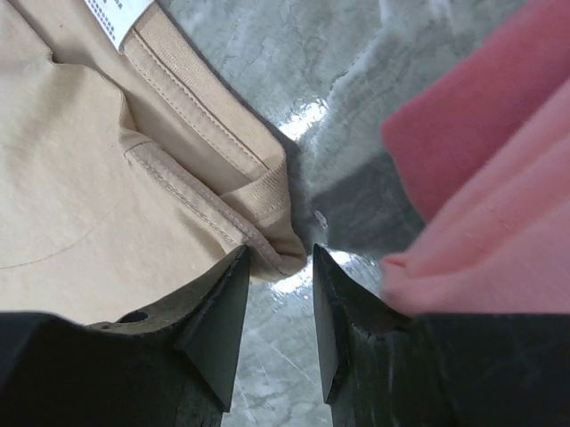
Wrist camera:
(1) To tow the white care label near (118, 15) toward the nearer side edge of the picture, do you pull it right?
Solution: no
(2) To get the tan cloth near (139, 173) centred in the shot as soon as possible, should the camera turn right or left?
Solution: left
